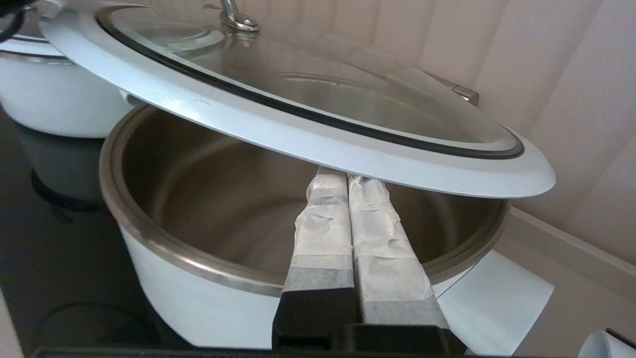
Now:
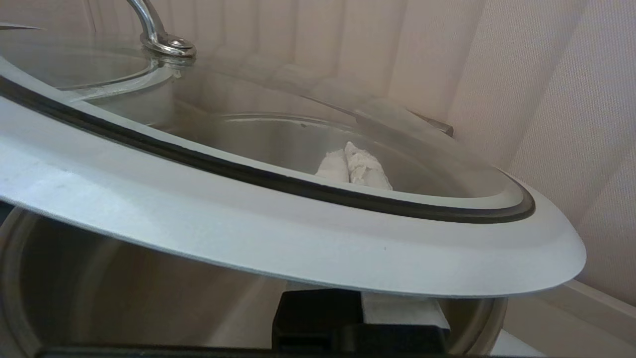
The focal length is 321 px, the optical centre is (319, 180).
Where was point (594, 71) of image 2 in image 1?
[619, 39]
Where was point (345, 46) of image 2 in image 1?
[382, 18]
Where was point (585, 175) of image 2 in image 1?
[602, 140]
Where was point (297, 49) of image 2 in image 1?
[337, 21]
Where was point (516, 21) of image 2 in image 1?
out of view
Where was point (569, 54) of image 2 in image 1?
[595, 23]
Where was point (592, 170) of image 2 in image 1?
[609, 135]
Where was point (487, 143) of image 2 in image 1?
[511, 110]
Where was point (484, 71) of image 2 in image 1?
[512, 41]
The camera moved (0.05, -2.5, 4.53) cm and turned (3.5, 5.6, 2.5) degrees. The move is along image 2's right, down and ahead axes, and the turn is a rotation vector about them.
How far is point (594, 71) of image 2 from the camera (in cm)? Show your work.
Same point in image 1: (619, 39)
Lens distortion: small
With the camera's turn undone = (619, 39) rotated by (-3.5, -5.6, -2.5) degrees = (554, 61)
Parallax in x = 554 - 594 = -40 px
Pixels from centre = 554 - 319 = 235 px
Depth = (focal length * move right - pixels from centre * move ahead) / parallax = (321 * 0.05 - 235 * 4.53) / (-40) = (16.05 - 1064.55) / (-40) = -1048.5 / (-40) = 26.2 cm
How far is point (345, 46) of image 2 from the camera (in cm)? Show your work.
Same point in image 1: (382, 18)
Lens distortion: small
With the camera's turn undone = (382, 18) rotated by (-3.5, -5.6, -2.5) degrees = (342, 42)
Parallax in y = 42 - 46 = -4 px, too small to triangulate
Depth by eye ~ 39.9 cm
